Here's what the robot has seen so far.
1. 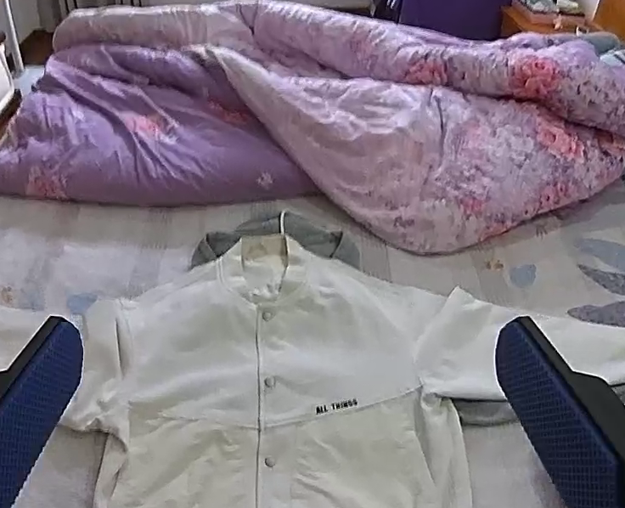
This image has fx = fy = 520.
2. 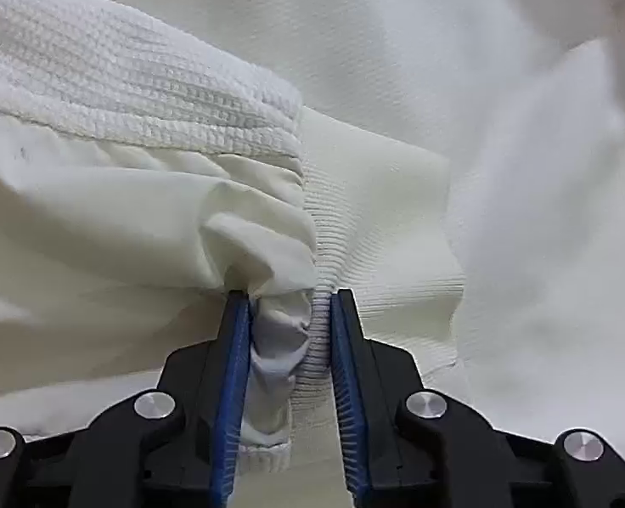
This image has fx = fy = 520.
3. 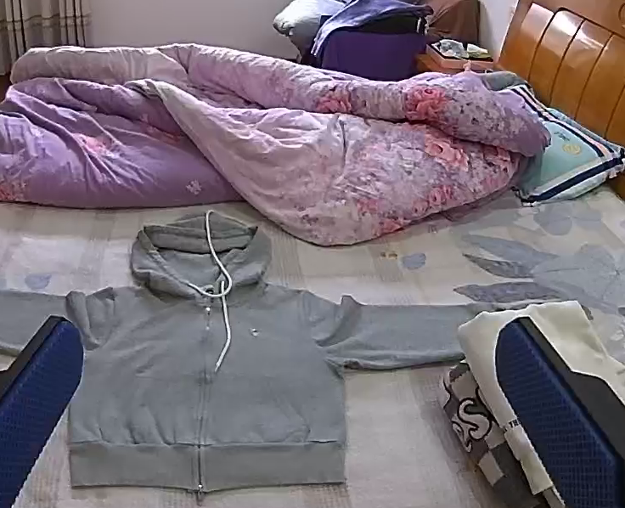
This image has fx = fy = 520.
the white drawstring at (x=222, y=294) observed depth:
101.3 cm
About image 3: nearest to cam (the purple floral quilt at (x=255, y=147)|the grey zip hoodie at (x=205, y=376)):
The grey zip hoodie
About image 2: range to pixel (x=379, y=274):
13.4 cm
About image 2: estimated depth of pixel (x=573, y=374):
18.8 cm
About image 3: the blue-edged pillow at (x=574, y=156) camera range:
142.4 cm
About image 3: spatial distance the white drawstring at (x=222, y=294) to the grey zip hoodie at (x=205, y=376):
20.4 cm
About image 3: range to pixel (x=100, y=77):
153.2 cm
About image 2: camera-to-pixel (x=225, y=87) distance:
11.7 cm
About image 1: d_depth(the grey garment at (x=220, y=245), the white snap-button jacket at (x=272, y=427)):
24.4 cm
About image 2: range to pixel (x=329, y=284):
12.4 cm
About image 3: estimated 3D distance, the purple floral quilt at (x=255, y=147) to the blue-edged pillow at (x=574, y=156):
95.4 cm
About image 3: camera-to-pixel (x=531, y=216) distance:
133.0 cm
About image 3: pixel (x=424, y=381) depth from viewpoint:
89.2 cm
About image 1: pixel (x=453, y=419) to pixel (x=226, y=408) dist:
32.9 cm
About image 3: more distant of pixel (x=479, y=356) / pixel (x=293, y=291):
Pixel (x=293, y=291)
